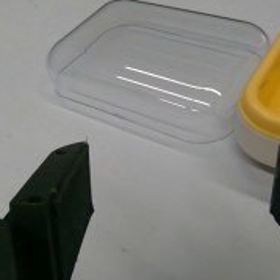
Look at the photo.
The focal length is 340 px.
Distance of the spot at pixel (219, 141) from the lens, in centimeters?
That's 18.6 cm.
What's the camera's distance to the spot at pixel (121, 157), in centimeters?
I'd estimate 18.7 cm.
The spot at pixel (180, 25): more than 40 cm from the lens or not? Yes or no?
no
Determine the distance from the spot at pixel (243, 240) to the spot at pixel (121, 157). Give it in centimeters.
About 7.7 cm, straight-line.
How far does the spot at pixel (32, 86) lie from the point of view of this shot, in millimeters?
Its depth is about 240 mm.
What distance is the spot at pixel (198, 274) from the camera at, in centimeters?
13.9 cm from the camera.
